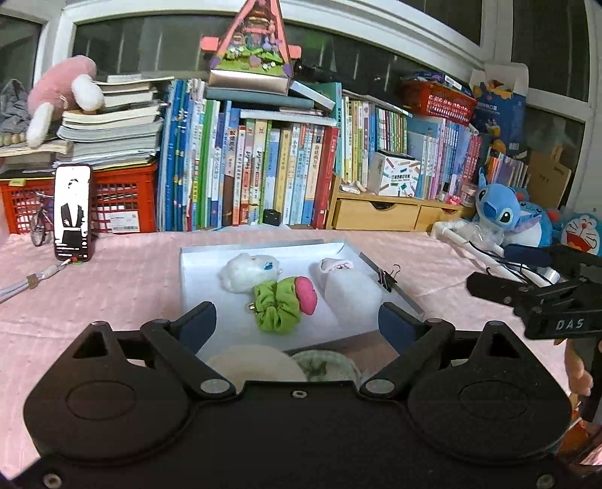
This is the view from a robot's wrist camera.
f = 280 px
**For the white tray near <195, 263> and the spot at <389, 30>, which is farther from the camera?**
spot at <389, 30>

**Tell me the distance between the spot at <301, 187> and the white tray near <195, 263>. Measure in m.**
0.299

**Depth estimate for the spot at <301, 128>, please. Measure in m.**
0.550

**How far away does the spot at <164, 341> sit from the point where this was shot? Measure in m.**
0.078

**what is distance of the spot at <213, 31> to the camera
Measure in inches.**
21.9

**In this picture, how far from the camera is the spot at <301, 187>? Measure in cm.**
61.4

